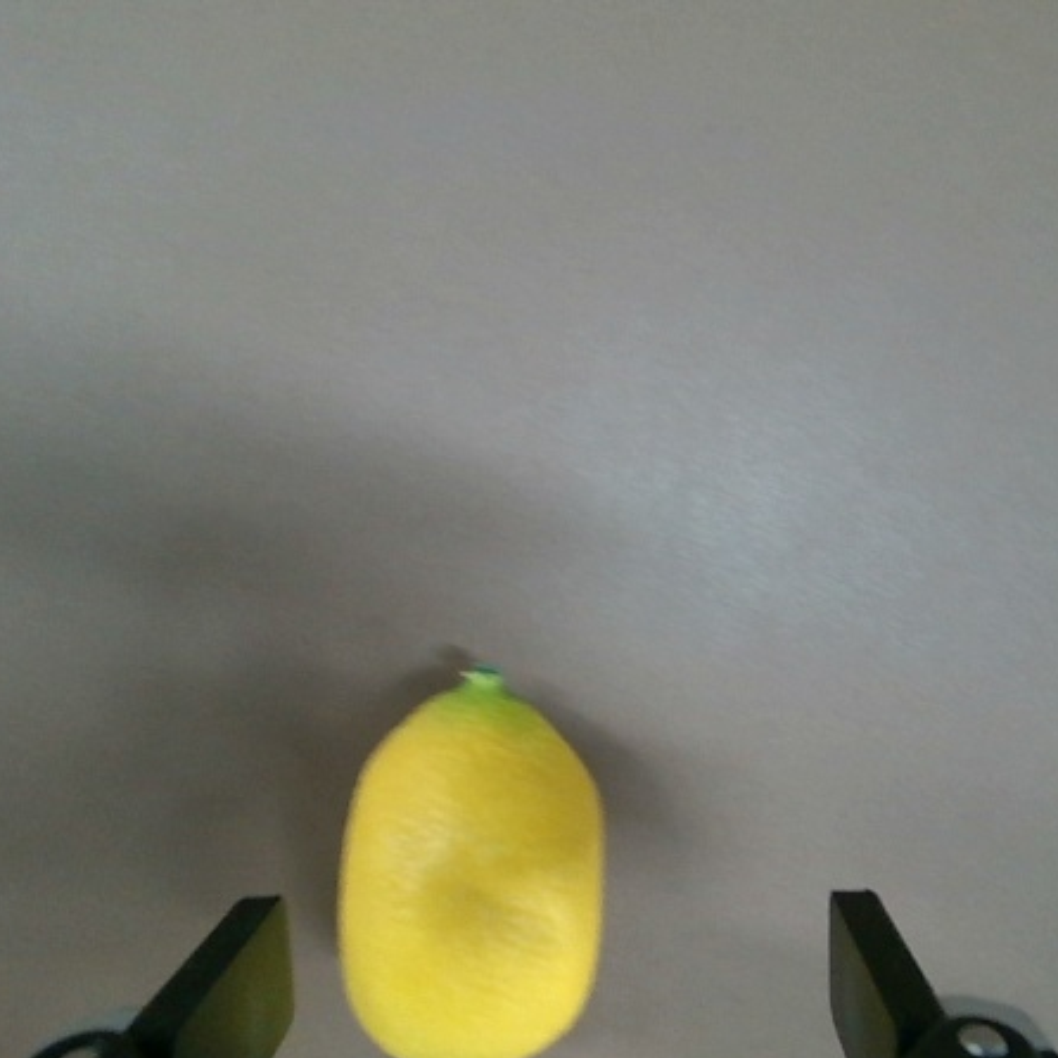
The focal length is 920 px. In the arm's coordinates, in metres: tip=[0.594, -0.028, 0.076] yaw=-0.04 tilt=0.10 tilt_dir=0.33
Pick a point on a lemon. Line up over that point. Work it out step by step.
Lemon: at (470, 843)
Where the gripper would land: (558, 858)
Error right in the picture ≈ -0.017 m
Error up in the picture ≈ 0.005 m
Picture right, in the arm's axes = (cos(yaw), sin(yaw)) = (cos(-0.04), sin(-0.04)) = (0.999, -0.040)
Picture up, in the arm's axes = (-sin(yaw), cos(yaw)) = (0.040, 0.999)
Move = error right × picture right + error up × picture up = -0.017 × (0.999, -0.040) + 0.005 × (0.040, 0.999) = (-0.017, 0.006) m
Target = tip + move = (0.594, -0.028) + (-0.017, 0.006) = (0.577, -0.022) m
Distance to move = √((-0.017)² + 0.006²) = 0.018 m
Lined up to begin with (within 0.02 m)? 0.018 < 0.02, so yes
